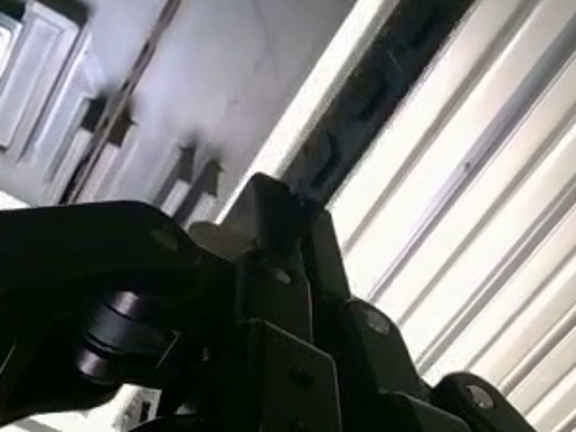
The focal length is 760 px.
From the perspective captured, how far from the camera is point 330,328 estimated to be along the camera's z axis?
0.391 feet

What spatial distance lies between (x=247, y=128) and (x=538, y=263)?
130 mm

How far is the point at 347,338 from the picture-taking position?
0.116m

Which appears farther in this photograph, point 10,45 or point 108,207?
point 10,45

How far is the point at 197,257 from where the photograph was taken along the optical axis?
11.3 centimetres

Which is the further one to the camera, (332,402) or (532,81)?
(532,81)

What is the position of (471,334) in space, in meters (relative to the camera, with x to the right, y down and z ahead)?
(0.077, 0.050, 0.322)

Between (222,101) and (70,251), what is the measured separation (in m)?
0.173

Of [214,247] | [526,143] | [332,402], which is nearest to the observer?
[332,402]

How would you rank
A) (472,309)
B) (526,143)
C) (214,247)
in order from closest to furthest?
1. (214,247)
2. (526,143)
3. (472,309)

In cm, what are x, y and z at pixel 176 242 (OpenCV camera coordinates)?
(-1.6, 0.4, 11.1)

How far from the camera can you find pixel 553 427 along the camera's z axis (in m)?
0.347

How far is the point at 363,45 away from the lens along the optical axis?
0.263 m

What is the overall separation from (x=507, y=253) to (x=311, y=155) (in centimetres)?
17.6

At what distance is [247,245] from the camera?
0.129 m

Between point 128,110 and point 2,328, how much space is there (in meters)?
0.183

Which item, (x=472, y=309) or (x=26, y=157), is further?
(x=472, y=309)

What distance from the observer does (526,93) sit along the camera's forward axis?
0.898ft

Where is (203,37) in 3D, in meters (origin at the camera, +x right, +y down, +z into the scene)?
(-0.028, -0.058, 0.252)

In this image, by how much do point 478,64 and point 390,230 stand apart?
0.228ft

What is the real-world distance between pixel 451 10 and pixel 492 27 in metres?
0.138

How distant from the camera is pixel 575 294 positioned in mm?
314

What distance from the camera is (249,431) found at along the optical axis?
7.7 cm
